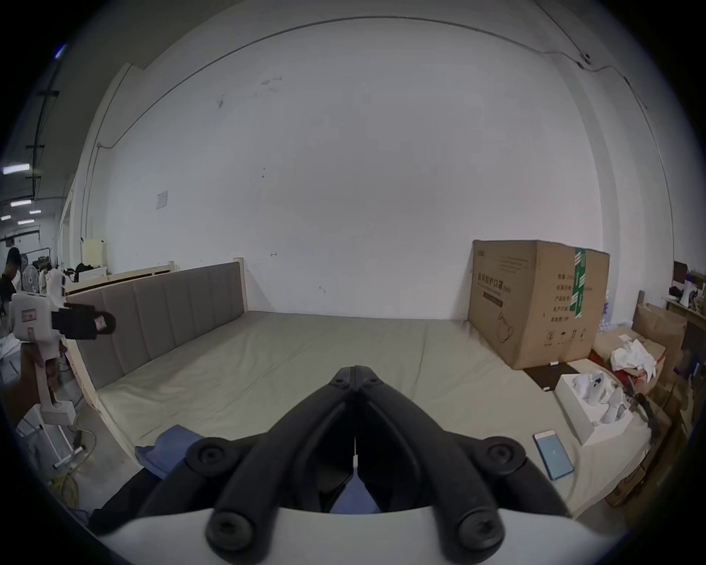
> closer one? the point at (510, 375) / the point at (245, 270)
point at (510, 375)
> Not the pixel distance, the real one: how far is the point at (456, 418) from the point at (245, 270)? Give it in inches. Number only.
57.1
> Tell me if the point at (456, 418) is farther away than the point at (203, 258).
No
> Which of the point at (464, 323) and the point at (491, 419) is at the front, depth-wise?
point at (491, 419)
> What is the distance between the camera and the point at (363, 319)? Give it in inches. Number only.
48.1
